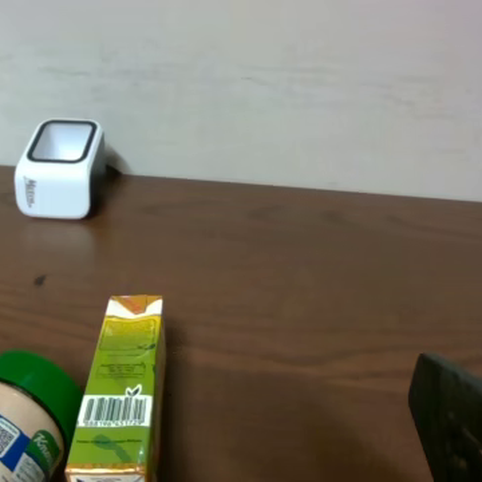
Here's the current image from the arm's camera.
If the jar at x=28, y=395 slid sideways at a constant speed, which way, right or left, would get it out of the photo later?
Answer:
Right
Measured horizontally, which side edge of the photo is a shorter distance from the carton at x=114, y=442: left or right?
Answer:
Left
